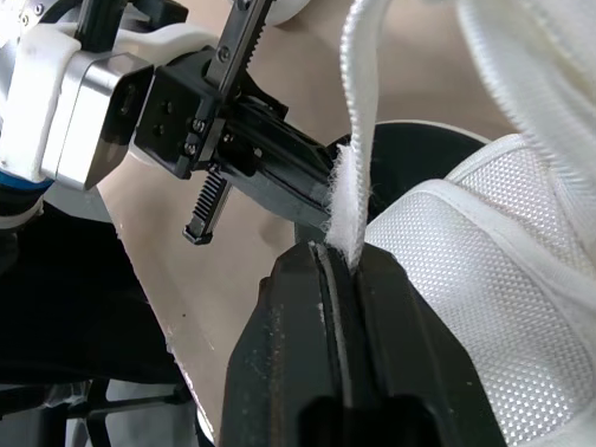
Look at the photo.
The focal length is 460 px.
How far is pixel (580, 230) from me, looking through this camera (cm)? Number only. Answer: 11
Quick one: depth of pixel (243, 269) (cm)? Number only. Answer: 25
dist pixel (580, 230) to pixel (169, 194) (cm)? Number only. Answer: 26
Is pixel (507, 313) more remote from the camera than pixel (76, 137)? Answer: no
Looking at this photo, what's the depth of pixel (56, 64) (cm)? Number only. Answer: 13
Is pixel (148, 54) more than 20cm from where the picture was taken? Answer: no
camera to pixel (169, 194) distance pls
Report lengths in cm. Number only. Answer: 31
